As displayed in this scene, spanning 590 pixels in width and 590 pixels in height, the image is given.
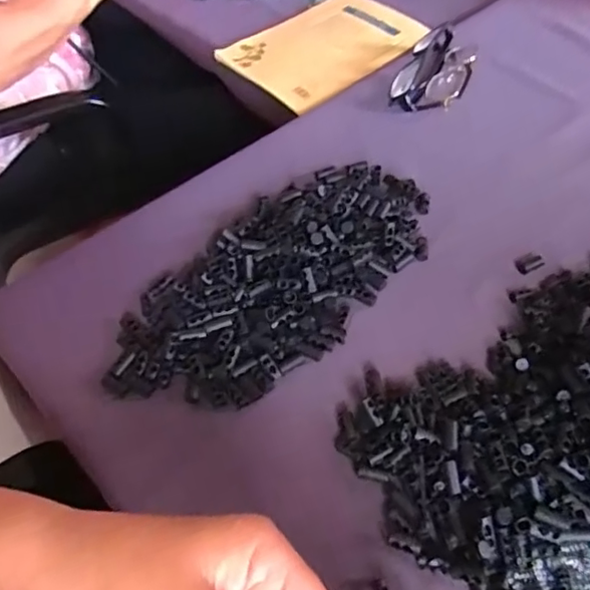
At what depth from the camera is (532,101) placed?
0.57 metres

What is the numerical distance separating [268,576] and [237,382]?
15.8cm

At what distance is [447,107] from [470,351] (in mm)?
273

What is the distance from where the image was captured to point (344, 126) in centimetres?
53.3

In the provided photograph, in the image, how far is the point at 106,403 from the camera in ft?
1.22

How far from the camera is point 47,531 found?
22.6 cm

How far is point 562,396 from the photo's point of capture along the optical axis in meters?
0.35

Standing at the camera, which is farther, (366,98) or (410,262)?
(366,98)

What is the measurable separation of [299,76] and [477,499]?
1.474ft

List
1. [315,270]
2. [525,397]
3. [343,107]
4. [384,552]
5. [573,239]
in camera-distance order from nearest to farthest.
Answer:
1. [384,552]
2. [525,397]
3. [315,270]
4. [573,239]
5. [343,107]

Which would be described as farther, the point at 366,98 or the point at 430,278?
the point at 366,98

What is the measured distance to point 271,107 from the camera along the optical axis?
72.8cm

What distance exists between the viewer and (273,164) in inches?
19.50

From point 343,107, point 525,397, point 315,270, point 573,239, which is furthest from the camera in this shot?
point 343,107

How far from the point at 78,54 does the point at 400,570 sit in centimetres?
68.3

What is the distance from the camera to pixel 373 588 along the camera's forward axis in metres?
0.30

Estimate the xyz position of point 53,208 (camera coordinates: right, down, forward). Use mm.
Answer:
(-321, -115, 760)

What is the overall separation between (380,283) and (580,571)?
0.21 metres

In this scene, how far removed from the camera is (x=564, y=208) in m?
0.49

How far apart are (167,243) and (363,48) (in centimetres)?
34.7

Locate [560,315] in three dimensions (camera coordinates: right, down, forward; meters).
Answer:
(0.183, 0.014, 0.395)

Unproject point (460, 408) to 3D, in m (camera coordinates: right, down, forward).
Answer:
(0.103, 0.071, 0.358)
